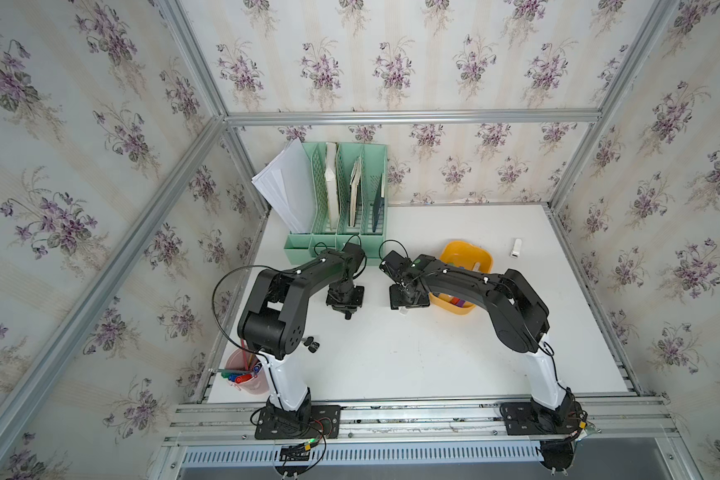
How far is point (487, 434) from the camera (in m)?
0.737
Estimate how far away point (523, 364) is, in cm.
60.9
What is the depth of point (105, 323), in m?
0.594
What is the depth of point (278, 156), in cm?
96.0
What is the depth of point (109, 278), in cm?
56.4
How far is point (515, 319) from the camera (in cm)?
52.8
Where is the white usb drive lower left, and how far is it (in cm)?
(343, 347), 87.1 cm
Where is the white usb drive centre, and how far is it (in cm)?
(395, 318), 92.4 cm
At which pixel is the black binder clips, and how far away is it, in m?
(313, 347), 0.858 m
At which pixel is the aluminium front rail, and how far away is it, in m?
(385, 424), 0.753 m
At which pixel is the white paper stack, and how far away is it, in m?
(288, 183), 0.965 m
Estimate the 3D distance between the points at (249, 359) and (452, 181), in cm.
90.6
